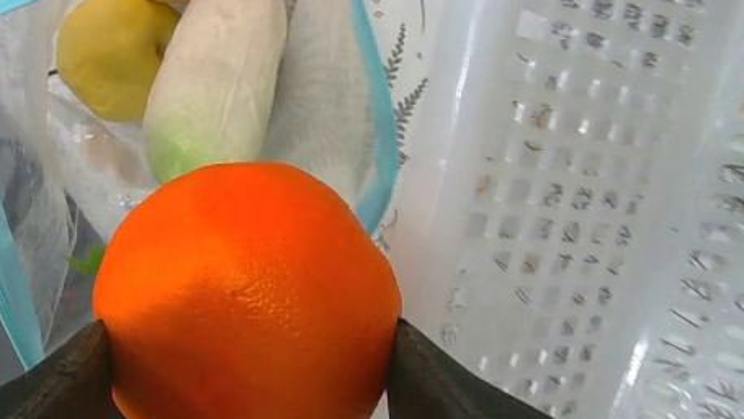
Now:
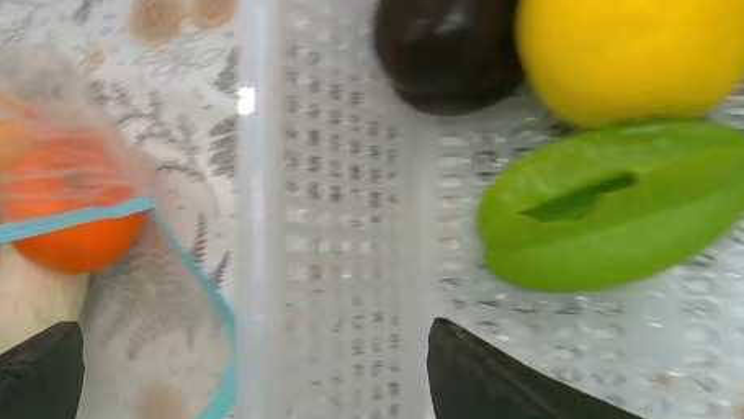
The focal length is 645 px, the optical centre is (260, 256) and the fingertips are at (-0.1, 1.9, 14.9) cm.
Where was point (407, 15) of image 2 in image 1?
out of view
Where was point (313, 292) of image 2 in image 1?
[527, 144]
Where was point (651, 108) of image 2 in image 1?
out of view
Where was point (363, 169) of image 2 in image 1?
out of view
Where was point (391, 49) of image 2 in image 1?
out of view
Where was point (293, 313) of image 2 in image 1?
[491, 168]
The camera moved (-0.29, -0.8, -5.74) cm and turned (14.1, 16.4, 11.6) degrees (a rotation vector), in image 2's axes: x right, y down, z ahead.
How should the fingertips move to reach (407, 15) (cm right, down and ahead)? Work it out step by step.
In image 1: out of view, so can't triangulate
Depth by eye ≈ 24.1 cm
Right of the camera = (x - centre x) * depth / focal length = (407 - 260) * 24.1 / 645 = 5.5 cm
Down from the camera = (y - centre y) * depth / focal length = (15 - 256) * 24.1 / 645 = -9.0 cm
Offset = (right, down, depth) - fingertips = (5.5, -9.0, 24.1) - (-0.1, 1.9, 14.9) = (5.6, -10.9, 9.2) cm
Between the fingers? no
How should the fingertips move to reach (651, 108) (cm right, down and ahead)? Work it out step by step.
In image 1: out of view, so can't triangulate
Depth by eye ≈ 21.1 cm
Right of the camera ≈ 13.0 cm
Down from the camera ≈ -4.9 cm
Offset = (right, down, depth) - fingertips = (13.0, -4.9, 21.1) - (-0.1, 1.9, 14.9) = (13.1, -6.8, 6.2) cm
Between the fingers? no
